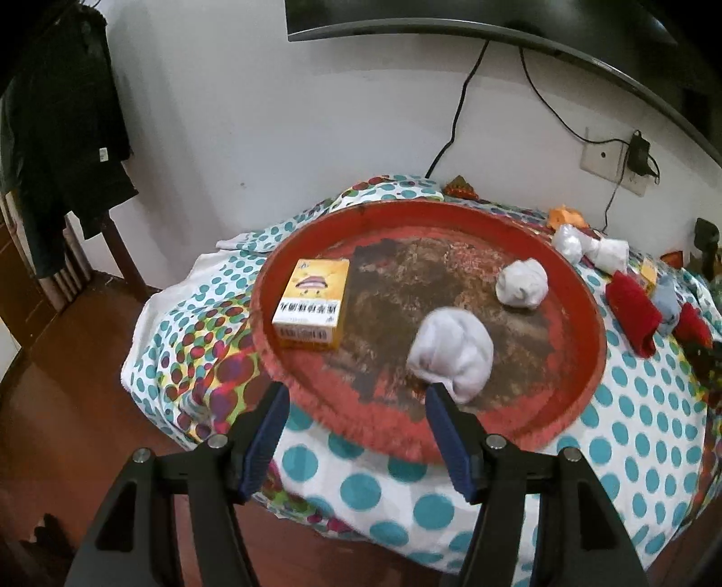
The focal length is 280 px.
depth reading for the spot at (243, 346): 226 mm.
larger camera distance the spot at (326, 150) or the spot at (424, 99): The spot at (326, 150).
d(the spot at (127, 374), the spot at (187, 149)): 605 mm.
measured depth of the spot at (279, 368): 164 mm.
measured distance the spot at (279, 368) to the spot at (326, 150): 489 mm.
